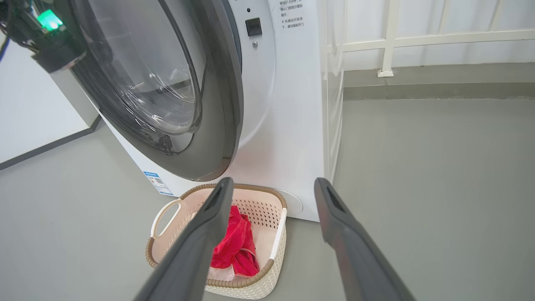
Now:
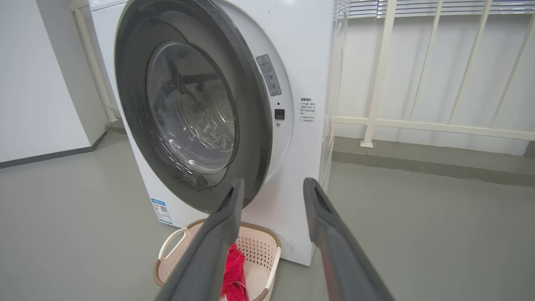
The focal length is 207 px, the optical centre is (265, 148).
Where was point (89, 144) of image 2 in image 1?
[87, 125]
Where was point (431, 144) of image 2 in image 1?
[465, 62]
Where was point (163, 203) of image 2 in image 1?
[156, 175]
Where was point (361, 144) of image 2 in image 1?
[379, 73]
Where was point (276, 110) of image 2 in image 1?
[247, 22]
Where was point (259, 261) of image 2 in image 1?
[268, 223]
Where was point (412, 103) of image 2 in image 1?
[441, 9]
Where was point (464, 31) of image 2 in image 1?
out of view
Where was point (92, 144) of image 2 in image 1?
[91, 125]
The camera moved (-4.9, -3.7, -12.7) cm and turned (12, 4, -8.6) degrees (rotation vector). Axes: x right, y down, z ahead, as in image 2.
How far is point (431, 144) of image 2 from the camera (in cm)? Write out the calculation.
In image 1: (465, 62)
Lens distortion: too large to triangulate
Depth by eye ≈ 119.6 cm
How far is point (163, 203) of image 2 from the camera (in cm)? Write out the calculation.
In image 1: (156, 175)
Lens distortion: small
Corrected for the turn = (156, 175) rotated by (-12, -4, 8.6) degrees = (125, 203)
Parallax in x = 125 - 163 = -38 px
Pixels from centre = 125 - 265 = -140 px
Depth = (focal length · move right - pixels from centre · move ahead) / parallax = (207 · (-4.9) - (-140) · (-12.7)) / (-38) = (-1014.3 - 1778) / (-38) = -2792.3 / (-38) = 73.5 cm
